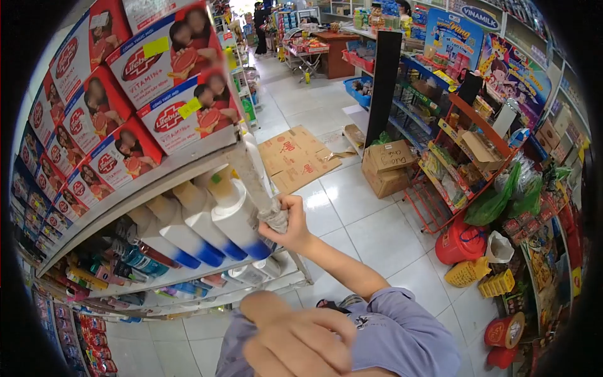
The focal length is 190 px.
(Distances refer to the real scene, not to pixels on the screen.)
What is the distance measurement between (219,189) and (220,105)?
0.410 ft

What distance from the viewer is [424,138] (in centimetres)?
140.8

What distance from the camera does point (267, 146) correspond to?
6.348 feet

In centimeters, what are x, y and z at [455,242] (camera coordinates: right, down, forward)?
(96.7, 32.7, 91.3)

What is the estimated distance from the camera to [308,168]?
1716 mm

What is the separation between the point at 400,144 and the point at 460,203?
630 millimetres

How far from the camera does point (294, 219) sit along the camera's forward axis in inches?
10.76

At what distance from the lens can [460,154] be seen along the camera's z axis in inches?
48.12

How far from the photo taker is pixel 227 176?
0.240 metres

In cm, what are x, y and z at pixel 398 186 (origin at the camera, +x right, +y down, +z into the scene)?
(72.9, -4.0, 136.7)

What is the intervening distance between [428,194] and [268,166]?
1460 millimetres

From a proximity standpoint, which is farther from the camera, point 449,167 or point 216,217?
point 449,167

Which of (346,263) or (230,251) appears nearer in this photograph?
(346,263)

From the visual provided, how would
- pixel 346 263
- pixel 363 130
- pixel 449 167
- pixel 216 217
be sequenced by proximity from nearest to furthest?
pixel 216 217
pixel 346 263
pixel 449 167
pixel 363 130

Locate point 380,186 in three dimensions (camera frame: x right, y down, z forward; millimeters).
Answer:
(578, -37, 1378)

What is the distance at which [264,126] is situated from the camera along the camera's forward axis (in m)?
2.083

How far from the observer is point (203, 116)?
5.81 inches

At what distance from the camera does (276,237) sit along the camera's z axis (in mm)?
284

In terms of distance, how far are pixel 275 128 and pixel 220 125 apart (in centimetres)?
199.0

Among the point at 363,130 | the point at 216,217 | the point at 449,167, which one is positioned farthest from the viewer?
the point at 363,130

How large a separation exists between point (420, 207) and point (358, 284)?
4.457 feet

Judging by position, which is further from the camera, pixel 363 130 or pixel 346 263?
pixel 363 130

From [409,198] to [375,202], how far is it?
11.93 inches
